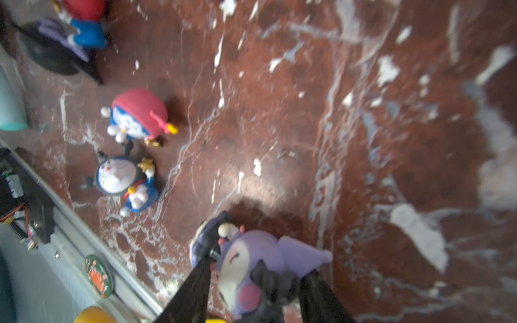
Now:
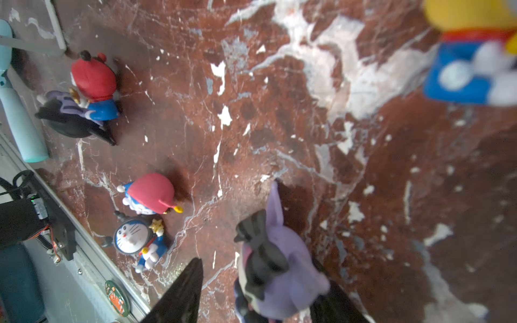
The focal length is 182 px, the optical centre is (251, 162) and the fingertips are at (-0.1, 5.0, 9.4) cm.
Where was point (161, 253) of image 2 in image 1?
[151, 194]
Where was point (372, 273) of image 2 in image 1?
[410, 144]
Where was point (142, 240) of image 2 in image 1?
[129, 178]
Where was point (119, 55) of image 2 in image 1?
out of view
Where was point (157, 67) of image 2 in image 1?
out of view
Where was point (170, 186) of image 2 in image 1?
[163, 107]
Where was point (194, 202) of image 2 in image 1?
[190, 124]
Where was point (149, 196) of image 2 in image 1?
[139, 105]
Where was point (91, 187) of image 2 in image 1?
[74, 147]
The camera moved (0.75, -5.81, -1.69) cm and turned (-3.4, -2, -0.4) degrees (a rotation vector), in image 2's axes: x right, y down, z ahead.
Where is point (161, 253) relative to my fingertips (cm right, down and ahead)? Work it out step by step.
Same point in image 1: (151, 194)
Lens distortion: small
Corrected for the turn = (151, 194) rotated by (3.4, 2, 0.4) degrees = (160, 182)
Disparity in y = 182 - 253 = -71 px
Pixels from centre = 182 - 162 = 20 px
Depth = (focal length · move down - pixels from centre · move ahead) / disparity = (182 · (-5.81) - 20 · (-1.69)) / (-71) = (-1057.42 - (-33.8)) / (-71) = -1023.62 / (-71) = 14.4 cm
Right of the camera ≈ -7.2 cm
Down from the camera ≈ 6.7 cm
From the fingertips = (right, down, depth) - fingertips = (-7.2, 6.7, 14.4) - (-0.1, 5.0, 9.4) = (-7.1, 1.7, 5.0) cm
Between the fingers? no
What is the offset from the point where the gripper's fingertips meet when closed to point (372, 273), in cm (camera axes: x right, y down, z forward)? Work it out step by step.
Same point in image 1: (410, 144)
Lens distortion: small
Corrected for the turn = (410, 144) rotated by (3.4, 2, 0.4) degrees = (423, 133)
Disparity in y = 133 - 273 = -140 px
Pixels from centre = 133 - 162 = -29 px
Depth = (focal length · move down - pixels from centre · move ahead) / disparity = (182 · (-5.81) - (-29) · (-1.69)) / (-140) = (-1057.42 - 49.01) / (-140) = -1106.43 / (-140) = 7.9 cm
Right of the camera ≈ 5.3 cm
Down from the camera ≈ 4.5 cm
From the fingertips = (right, down, depth) - fingertips = (5.3, 4.5, 7.9) - (-0.1, 5.0, 9.4) = (5.4, -0.5, -1.5) cm
Between the fingers? no
